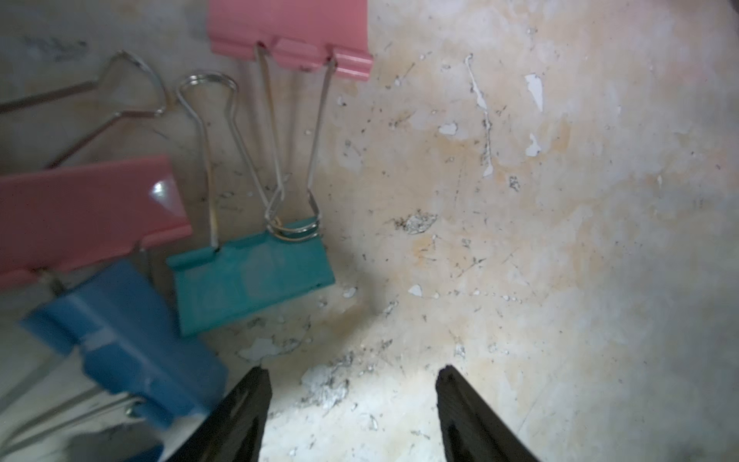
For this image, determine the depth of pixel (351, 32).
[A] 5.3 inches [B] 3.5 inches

B

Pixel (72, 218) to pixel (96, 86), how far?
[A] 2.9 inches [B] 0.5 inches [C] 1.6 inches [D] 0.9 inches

C

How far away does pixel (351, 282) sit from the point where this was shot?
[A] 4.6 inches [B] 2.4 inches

A

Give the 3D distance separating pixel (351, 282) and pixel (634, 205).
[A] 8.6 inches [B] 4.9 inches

A

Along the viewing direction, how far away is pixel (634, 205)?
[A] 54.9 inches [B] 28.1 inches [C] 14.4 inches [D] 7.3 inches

D

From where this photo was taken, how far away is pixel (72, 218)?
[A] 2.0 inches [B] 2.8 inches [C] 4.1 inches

B

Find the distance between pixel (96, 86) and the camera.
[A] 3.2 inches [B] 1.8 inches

A

